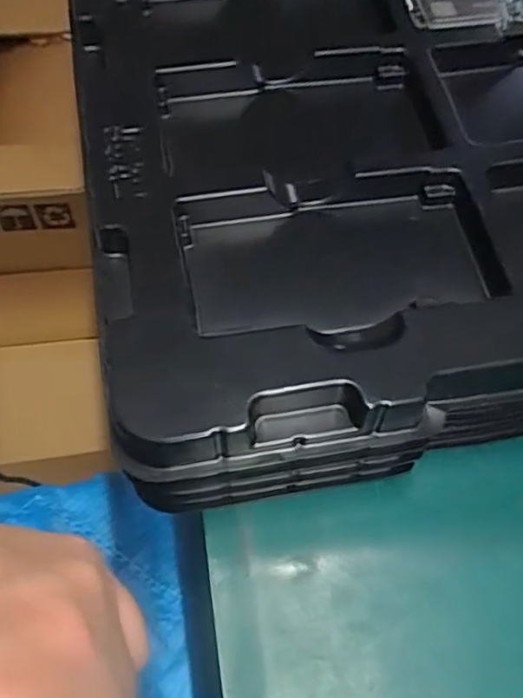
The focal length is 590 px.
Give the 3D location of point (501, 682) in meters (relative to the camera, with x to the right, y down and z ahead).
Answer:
(0.097, 0.135, 0.221)

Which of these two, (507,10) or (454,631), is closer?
(454,631)

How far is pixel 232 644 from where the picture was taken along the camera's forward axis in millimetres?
230

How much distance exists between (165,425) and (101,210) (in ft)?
0.35

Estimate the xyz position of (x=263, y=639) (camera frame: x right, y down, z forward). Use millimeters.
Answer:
(1, 119, 231)

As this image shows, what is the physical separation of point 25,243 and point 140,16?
2.009 feet

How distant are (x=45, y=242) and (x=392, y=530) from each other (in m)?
0.78

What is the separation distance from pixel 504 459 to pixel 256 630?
0.460 ft

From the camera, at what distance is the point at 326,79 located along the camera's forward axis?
0.33m

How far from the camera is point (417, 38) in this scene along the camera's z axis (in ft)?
1.08

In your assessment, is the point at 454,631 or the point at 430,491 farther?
the point at 430,491

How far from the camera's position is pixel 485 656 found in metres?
0.23

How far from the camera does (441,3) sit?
1.144 ft

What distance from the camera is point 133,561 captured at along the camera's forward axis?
1.452 feet

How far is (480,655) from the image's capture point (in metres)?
0.23

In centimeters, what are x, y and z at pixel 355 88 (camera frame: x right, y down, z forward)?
(5.0, -13.7, 32.9)

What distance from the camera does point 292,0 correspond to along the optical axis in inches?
14.71

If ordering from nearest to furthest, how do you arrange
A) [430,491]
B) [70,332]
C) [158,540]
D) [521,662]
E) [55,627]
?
[55,627] < [521,662] < [430,491] < [158,540] < [70,332]

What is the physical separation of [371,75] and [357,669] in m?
0.29

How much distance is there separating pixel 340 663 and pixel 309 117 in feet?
0.89

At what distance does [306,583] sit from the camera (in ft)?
0.79

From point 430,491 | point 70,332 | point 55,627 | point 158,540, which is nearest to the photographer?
point 55,627
